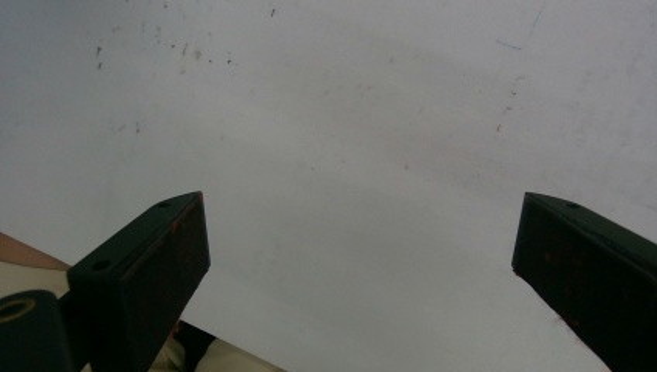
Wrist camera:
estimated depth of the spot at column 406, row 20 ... 0.210 m
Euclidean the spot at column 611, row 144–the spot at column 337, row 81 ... 0.170 m
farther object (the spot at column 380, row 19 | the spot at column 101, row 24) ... the spot at column 101, row 24
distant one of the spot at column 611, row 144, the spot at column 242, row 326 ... the spot at column 242, row 326
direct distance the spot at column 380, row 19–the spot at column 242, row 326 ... 0.240 m
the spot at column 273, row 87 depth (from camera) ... 0.230 m
